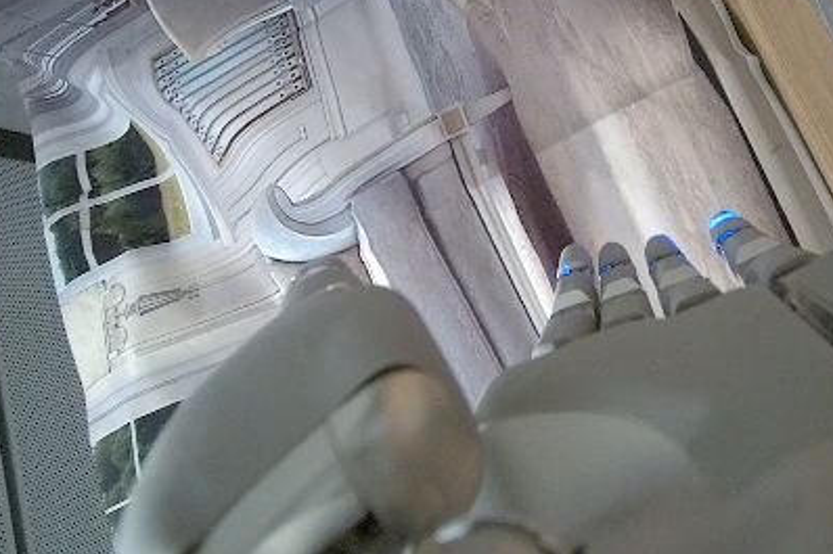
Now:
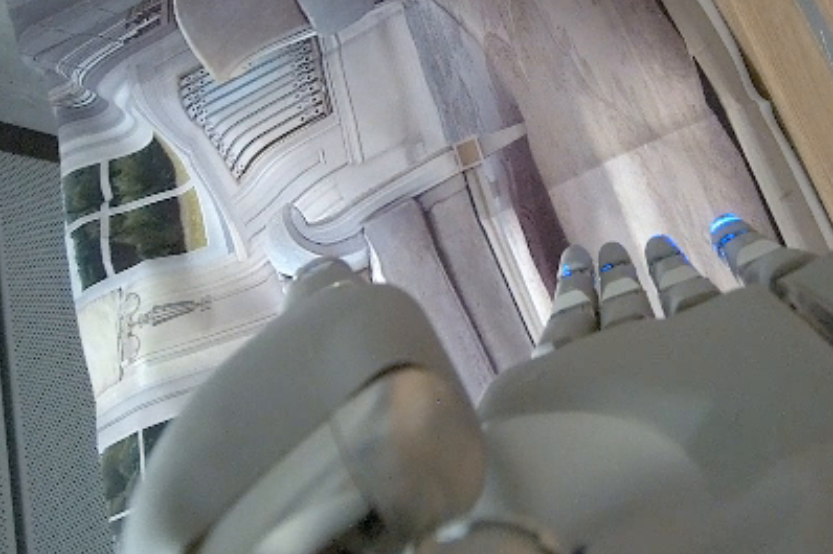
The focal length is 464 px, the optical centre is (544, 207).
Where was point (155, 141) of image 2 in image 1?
[133, 128]
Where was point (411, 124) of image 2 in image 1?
[393, 95]
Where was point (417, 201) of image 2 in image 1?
[403, 173]
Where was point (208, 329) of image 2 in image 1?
[196, 316]
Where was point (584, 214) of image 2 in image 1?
[574, 177]
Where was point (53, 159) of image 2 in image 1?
[28, 158]
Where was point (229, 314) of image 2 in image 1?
[218, 301]
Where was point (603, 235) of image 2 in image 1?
[594, 198]
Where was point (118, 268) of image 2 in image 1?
[100, 260]
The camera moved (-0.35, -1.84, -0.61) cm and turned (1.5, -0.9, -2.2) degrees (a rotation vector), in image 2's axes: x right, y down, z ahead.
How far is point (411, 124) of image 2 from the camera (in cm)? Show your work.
Same point in image 1: (393, 95)
Lens distortion: small, but non-square pixels can throw off triangulation
Estimated depth ≈ 46.5 cm
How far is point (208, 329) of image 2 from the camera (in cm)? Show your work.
Same point in image 1: (196, 316)
Lens distortion: small, but non-square pixels can throw off triangulation
Estimated depth ≈ 57.9 cm
